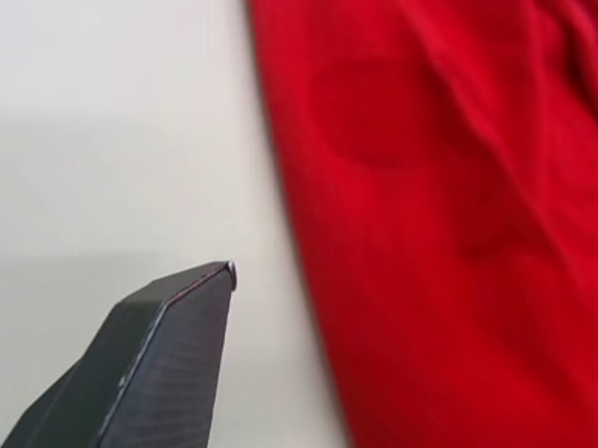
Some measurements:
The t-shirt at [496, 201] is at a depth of 6.2 in.
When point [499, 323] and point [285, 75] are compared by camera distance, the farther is point [285, 75].
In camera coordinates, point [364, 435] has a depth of 4.8 in.
